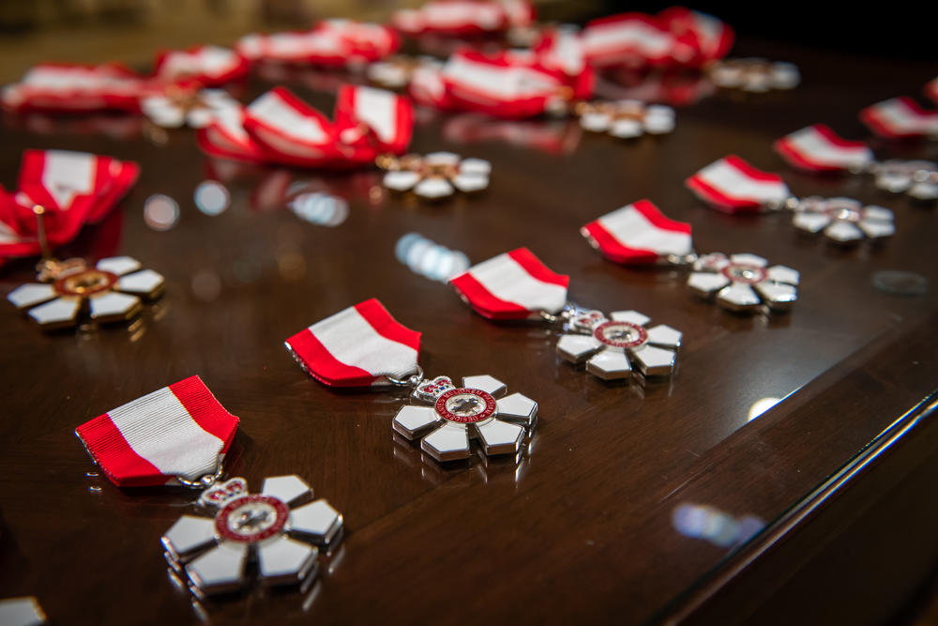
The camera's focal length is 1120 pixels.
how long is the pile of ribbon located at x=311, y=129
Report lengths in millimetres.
92 mm.
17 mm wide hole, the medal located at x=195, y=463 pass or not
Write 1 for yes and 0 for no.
0
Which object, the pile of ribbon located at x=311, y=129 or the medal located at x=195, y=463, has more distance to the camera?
The pile of ribbon.
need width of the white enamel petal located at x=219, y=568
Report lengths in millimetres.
13 mm.
